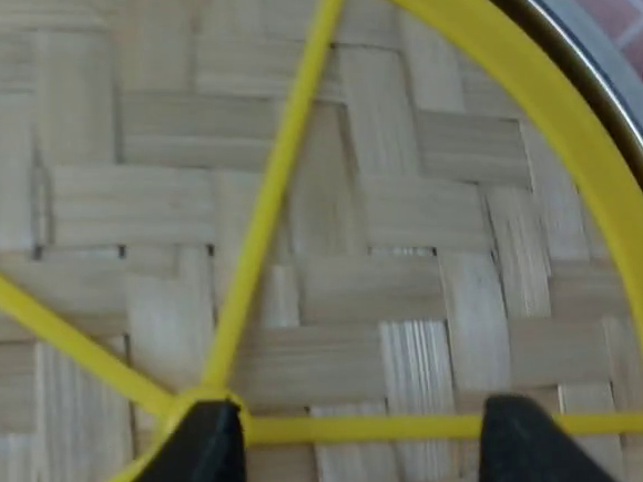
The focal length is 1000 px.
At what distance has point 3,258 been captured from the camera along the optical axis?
0.164 metres

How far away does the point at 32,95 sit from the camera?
172mm

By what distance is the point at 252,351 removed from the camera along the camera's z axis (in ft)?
0.552

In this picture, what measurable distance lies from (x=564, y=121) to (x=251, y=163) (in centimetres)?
6.4

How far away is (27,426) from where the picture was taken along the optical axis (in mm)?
159

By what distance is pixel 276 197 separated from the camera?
175mm

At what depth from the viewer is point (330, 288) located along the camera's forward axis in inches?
6.86

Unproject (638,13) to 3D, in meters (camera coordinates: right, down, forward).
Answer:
(0.086, -0.062, 0.275)

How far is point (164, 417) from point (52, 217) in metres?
0.038

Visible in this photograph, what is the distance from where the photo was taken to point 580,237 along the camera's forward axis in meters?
0.192

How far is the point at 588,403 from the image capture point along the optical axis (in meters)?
0.183

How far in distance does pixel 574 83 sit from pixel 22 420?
12.2 centimetres

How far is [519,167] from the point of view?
19.2 centimetres

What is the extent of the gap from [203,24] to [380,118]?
3.7cm

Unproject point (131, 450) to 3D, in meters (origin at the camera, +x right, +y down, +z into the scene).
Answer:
(-0.030, 0.033, 0.160)

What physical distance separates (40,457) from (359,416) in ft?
0.170

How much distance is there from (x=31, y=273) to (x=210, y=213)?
0.031 m

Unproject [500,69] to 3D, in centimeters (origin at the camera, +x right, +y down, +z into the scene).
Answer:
(3.5, -3.4, 19.6)
